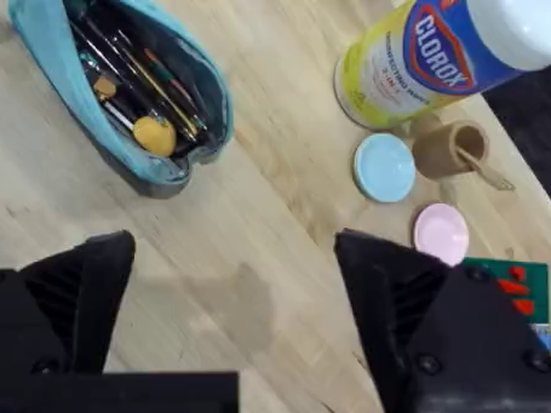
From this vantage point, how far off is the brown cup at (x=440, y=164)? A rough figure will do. 0.51 m.
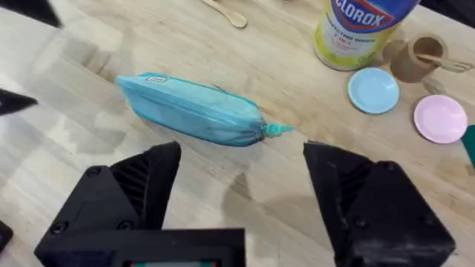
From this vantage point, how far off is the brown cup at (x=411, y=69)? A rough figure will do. 0.42 m.
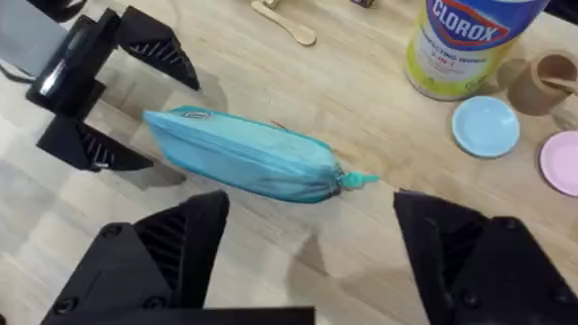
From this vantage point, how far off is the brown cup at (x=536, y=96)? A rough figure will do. 0.42 m.
